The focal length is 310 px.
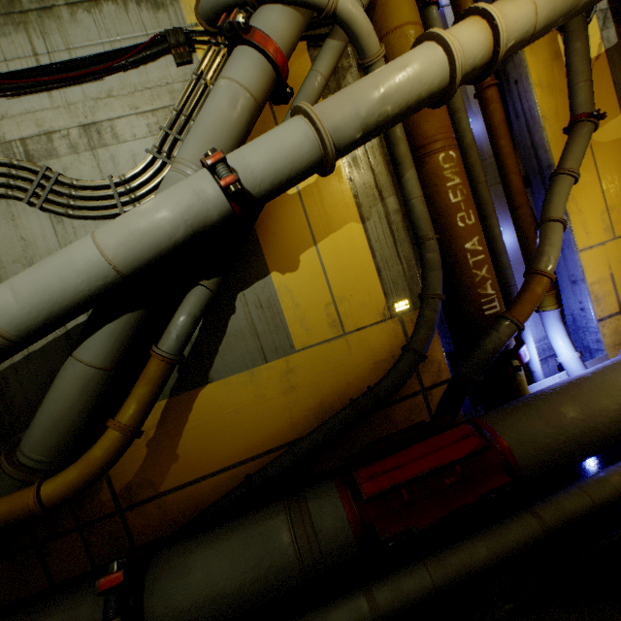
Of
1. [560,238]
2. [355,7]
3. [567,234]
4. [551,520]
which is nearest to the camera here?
[551,520]

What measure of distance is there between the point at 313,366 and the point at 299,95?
3133mm

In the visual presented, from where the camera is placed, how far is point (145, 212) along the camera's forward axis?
8.07ft

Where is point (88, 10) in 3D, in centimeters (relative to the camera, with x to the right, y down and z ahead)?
(-248, -336, 347)

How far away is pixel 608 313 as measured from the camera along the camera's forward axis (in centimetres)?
456

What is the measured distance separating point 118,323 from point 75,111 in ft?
8.39

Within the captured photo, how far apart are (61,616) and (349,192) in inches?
194

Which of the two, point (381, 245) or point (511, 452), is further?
point (381, 245)

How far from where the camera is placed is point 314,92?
3.48 metres

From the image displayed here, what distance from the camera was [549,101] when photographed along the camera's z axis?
14.4 ft

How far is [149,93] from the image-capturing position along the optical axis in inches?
141

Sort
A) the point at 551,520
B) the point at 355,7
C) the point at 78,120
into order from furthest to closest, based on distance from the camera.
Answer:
1. the point at 78,120
2. the point at 355,7
3. the point at 551,520

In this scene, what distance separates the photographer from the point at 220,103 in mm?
2988

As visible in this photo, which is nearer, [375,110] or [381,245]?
[375,110]

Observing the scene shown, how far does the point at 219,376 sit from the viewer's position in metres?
3.72

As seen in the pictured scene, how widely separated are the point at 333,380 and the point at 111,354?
2.43 meters

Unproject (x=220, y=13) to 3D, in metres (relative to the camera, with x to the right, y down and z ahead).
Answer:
(-0.94, -3.10, 3.24)

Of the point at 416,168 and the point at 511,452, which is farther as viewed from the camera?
the point at 416,168

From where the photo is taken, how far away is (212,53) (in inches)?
143

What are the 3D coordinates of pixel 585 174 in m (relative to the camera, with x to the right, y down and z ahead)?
(3.97, -1.97, 4.48)

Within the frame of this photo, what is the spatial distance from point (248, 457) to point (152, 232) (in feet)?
9.17

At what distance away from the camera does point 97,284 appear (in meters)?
2.45

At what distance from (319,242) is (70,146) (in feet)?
9.79
